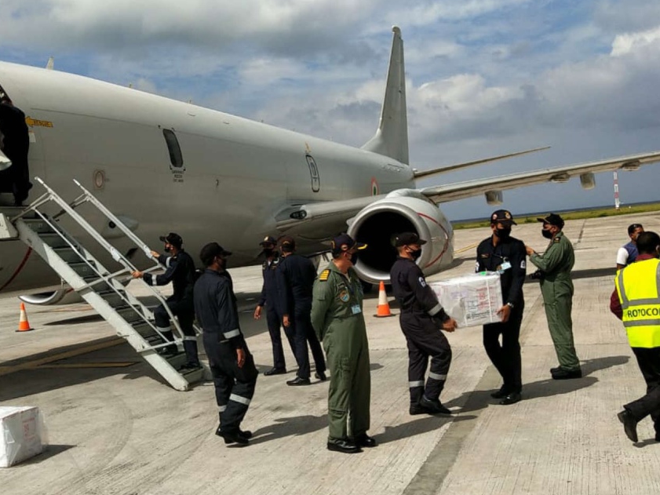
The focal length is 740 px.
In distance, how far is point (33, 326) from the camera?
1465cm

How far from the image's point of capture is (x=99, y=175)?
9241mm

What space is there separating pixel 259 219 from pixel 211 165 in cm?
189

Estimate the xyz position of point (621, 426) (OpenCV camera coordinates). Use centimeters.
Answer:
(211, 130, 549)

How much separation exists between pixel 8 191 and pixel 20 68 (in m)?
1.99

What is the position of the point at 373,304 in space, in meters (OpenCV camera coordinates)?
(0.82, 1.10, 14.27)

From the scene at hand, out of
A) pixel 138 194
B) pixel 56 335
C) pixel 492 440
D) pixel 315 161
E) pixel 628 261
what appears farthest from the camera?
pixel 315 161

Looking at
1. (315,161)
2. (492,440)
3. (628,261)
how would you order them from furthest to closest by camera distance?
(315,161), (628,261), (492,440)

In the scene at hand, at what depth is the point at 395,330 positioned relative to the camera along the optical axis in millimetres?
10803

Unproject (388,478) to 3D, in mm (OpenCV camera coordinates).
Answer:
(364, 1452, 4691)

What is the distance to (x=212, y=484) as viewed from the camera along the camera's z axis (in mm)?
4759

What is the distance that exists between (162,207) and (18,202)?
2562mm

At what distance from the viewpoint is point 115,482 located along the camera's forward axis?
16.0ft

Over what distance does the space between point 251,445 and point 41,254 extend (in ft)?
12.0

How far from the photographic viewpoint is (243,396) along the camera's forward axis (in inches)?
217

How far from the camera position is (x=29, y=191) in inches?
326

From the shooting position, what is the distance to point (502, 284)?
6655 millimetres

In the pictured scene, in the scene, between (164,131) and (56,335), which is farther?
(56,335)

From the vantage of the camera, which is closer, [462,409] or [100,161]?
[462,409]

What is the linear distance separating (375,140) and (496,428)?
57.5 feet

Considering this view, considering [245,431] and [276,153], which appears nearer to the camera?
[245,431]

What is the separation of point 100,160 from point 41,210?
118 centimetres

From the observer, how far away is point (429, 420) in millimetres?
5996
